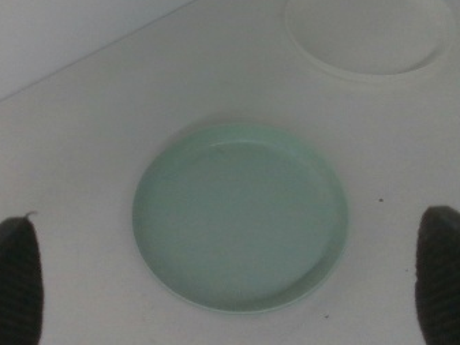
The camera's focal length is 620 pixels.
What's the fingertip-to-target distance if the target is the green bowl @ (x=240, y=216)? 438 millimeters
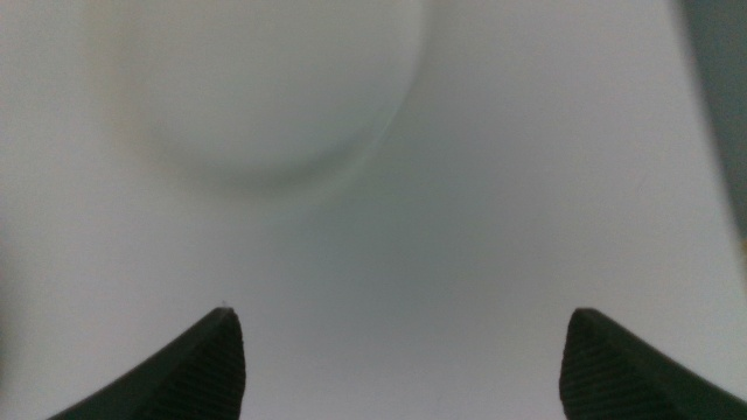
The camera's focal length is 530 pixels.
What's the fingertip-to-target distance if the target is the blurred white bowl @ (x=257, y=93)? 207 millimeters
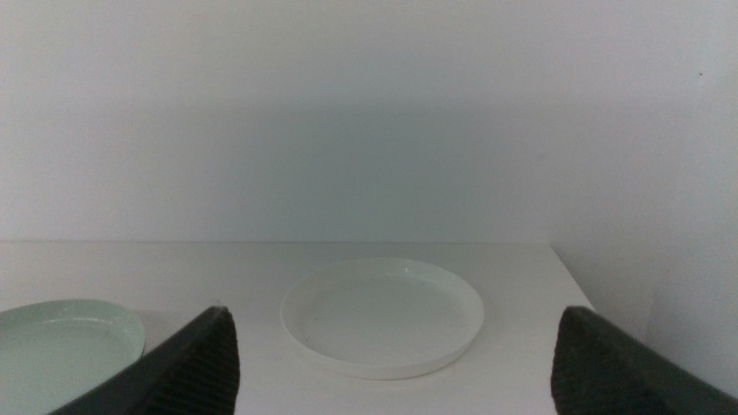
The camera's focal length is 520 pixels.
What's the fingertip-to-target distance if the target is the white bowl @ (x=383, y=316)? 387 millimeters
